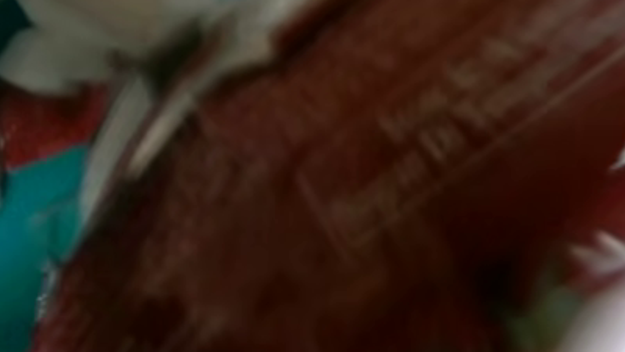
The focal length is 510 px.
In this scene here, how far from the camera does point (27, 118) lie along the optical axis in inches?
3.60

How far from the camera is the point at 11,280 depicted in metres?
0.097

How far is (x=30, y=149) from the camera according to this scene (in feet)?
0.308

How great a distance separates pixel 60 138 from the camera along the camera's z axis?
0.308 feet
